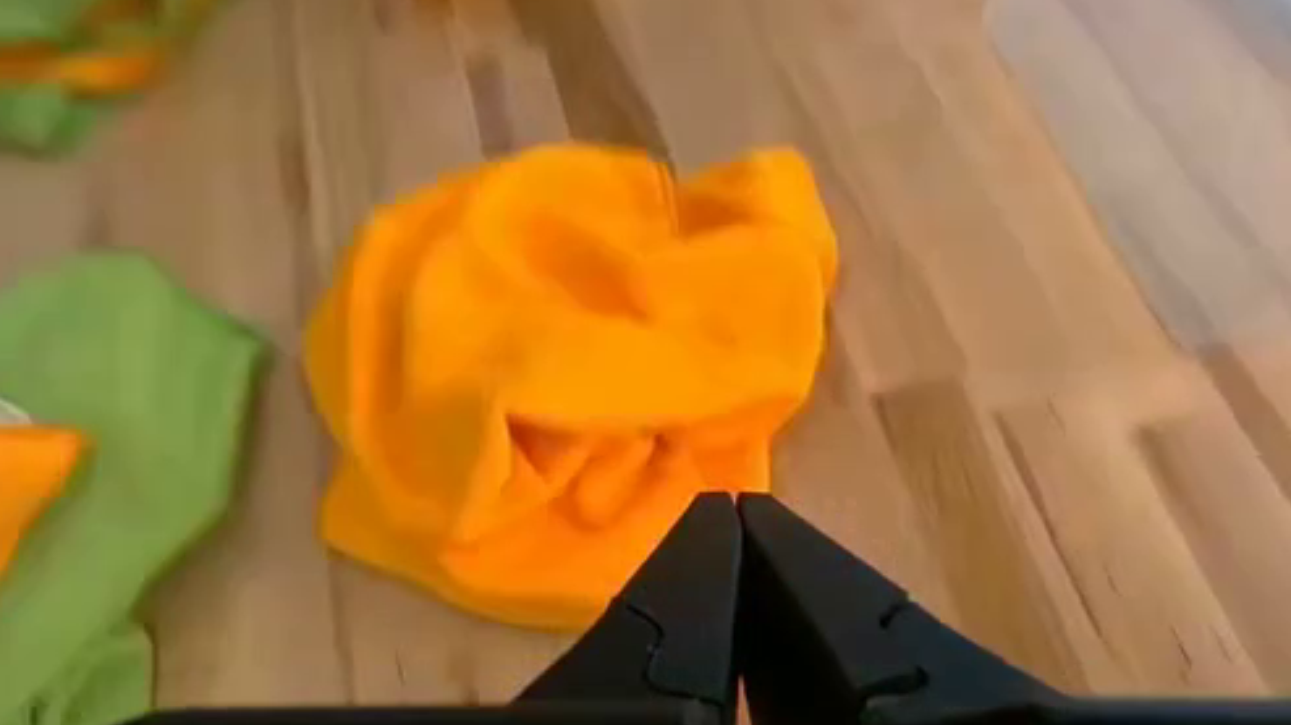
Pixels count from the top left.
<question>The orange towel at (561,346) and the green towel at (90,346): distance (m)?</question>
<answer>Around 0.208 m, point to point.</answer>
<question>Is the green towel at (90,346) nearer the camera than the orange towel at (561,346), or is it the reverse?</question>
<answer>The orange towel is closest.</answer>
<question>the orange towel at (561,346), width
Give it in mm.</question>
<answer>It's about 200 mm across.</answer>
